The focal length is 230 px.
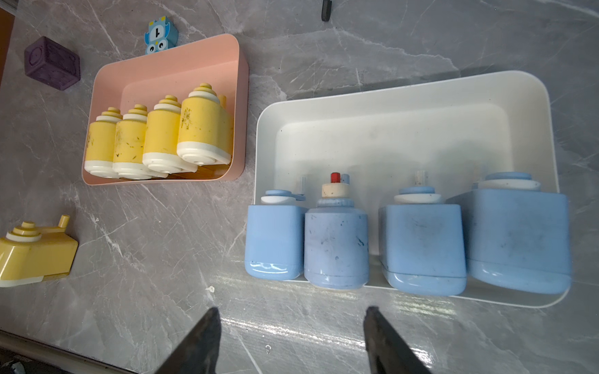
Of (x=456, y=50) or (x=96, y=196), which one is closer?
(x=456, y=50)

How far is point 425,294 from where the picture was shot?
172mm

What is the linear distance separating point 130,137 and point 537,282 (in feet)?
1.279

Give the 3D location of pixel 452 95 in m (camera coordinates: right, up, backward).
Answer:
(0.156, 0.087, -0.241)

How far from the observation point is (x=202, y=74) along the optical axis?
1.174 ft

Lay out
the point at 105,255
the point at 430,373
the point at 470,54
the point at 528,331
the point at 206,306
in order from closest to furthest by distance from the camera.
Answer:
the point at 430,373 < the point at 528,331 < the point at 470,54 < the point at 206,306 < the point at 105,255

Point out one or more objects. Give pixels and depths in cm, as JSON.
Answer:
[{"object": "white storage box", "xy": [398, 91], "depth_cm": 23.8}, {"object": "small blue cartoon toy", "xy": [159, 35], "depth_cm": 37.4}, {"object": "dark purple cube", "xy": [52, 64], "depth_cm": 40.4}, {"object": "pink storage box", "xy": [170, 60], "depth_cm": 35.0}]

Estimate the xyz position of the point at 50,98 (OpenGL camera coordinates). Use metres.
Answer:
(-0.520, 0.172, -0.465)

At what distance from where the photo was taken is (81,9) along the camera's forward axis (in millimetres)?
477

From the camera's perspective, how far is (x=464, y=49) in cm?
26.2

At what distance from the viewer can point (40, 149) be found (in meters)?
0.450

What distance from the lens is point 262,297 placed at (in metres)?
0.285

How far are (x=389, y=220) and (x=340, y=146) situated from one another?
12.2cm

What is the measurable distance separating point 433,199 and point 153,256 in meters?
0.371

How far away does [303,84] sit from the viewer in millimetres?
311

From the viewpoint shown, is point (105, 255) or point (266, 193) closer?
point (266, 193)

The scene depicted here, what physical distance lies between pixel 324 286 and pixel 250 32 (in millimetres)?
348

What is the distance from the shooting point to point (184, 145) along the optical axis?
24.2cm
